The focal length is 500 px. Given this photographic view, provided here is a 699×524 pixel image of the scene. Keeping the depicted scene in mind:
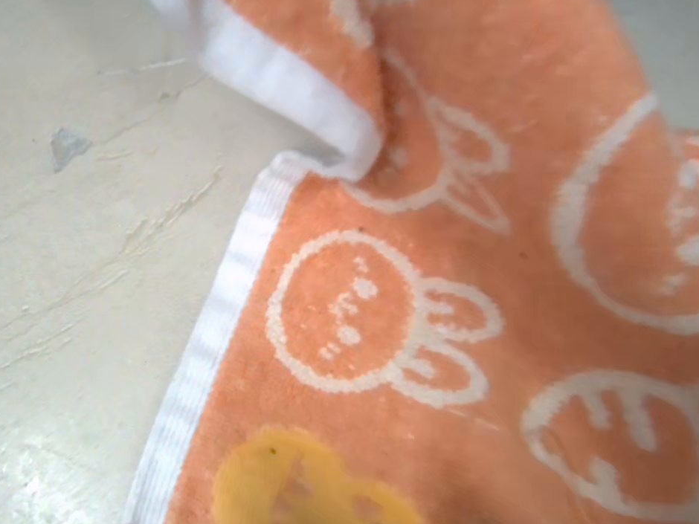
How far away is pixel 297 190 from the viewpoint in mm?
177

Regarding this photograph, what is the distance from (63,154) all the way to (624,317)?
0.186 m

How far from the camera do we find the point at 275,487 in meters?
0.142

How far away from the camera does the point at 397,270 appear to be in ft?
0.553

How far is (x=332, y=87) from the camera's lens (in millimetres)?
120

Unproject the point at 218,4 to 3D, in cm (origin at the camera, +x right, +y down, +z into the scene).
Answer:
(-2.9, -5.1, 10.5)

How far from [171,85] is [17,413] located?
0.126 meters

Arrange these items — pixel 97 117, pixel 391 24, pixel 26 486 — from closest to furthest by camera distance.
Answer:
pixel 391 24 → pixel 26 486 → pixel 97 117

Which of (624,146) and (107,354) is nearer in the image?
(624,146)

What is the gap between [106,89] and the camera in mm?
188

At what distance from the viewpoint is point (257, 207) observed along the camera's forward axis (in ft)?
0.568

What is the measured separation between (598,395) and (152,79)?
7.11 inches

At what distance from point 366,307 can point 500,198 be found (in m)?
0.051

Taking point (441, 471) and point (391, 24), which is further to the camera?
point (441, 471)

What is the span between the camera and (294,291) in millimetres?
163

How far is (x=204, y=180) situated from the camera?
0.176 m

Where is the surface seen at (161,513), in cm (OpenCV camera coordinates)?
(-5.5, 6.9, 13.7)

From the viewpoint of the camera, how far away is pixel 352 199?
0.578 ft

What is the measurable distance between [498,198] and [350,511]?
0.289 ft

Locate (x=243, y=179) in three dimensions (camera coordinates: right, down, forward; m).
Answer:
(-0.039, -0.028, 0.177)

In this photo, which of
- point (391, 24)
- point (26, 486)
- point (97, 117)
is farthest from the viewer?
point (97, 117)

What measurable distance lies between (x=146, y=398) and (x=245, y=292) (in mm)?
45

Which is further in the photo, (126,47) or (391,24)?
(126,47)
